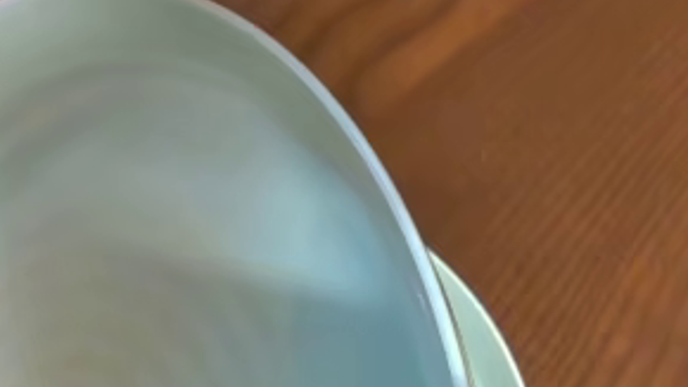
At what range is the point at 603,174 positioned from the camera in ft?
0.92

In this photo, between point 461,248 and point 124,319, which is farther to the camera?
point 461,248

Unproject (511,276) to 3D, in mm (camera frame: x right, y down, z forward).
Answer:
(58, 29, 261)

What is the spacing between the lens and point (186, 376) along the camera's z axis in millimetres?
109

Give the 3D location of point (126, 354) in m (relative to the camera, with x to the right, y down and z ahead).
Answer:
(-0.030, 0.023, 0.113)

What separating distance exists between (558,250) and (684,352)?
0.183 ft

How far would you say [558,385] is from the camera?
9.50 inches

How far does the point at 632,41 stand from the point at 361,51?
0.373 ft

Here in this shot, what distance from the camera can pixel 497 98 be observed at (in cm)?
29.7

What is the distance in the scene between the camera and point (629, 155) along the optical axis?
0.935 feet

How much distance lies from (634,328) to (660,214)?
0.156ft

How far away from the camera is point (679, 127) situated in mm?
291

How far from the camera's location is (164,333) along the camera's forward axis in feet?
0.36

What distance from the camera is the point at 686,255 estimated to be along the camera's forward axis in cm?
26.4

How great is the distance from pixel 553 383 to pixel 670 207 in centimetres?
8.5

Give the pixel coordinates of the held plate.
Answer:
(79, 324)
